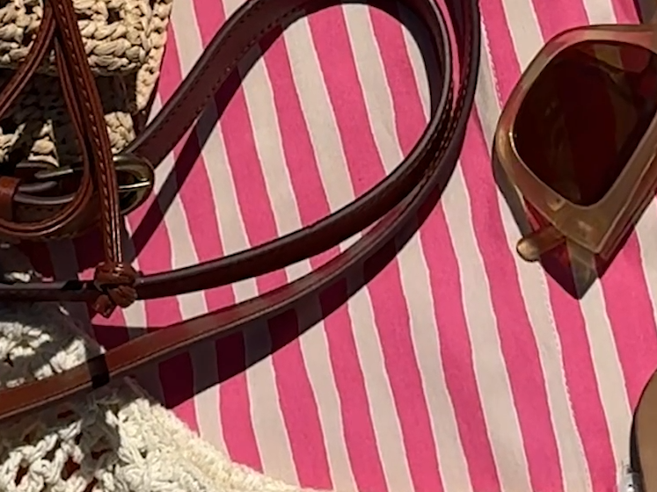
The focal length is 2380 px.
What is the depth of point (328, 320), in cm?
70.6
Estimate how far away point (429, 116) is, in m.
0.706
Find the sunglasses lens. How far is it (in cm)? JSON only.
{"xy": [588, 118], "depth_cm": 69.3}
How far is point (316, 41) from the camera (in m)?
0.708
